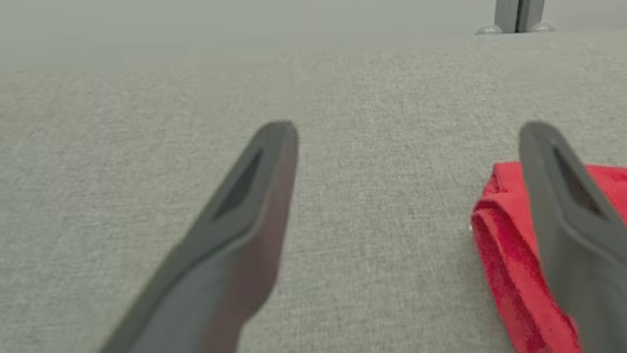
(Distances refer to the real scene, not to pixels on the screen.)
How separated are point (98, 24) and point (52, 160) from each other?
467 mm

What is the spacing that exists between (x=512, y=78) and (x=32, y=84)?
0.307m

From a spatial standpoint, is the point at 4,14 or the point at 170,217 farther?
the point at 4,14

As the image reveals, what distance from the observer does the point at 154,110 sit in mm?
354

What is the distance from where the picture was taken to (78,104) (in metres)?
0.371

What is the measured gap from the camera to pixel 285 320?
0.220m

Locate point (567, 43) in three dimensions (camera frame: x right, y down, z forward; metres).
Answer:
(0.180, -0.094, 0.385)

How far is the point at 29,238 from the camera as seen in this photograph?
0.272 metres

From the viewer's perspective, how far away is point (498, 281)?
20.2cm

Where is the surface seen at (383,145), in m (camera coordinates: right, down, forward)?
(0.036, -0.016, 0.297)

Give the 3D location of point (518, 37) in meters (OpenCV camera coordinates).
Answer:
(0.149, -0.101, 0.400)

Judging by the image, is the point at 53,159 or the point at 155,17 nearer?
the point at 53,159

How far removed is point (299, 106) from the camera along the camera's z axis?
340mm

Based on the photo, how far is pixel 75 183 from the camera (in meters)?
0.301

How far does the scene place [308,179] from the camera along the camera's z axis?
281 mm

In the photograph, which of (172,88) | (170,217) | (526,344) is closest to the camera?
(526,344)

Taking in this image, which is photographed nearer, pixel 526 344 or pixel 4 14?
pixel 526 344

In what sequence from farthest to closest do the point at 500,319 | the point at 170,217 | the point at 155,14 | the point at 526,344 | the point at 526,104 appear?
the point at 155,14
the point at 526,104
the point at 170,217
the point at 500,319
the point at 526,344

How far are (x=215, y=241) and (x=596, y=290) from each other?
0.164 feet

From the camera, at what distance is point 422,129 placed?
304mm

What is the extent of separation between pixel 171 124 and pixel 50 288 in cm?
11.6

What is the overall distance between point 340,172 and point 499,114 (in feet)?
0.320

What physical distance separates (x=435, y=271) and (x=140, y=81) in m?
0.249
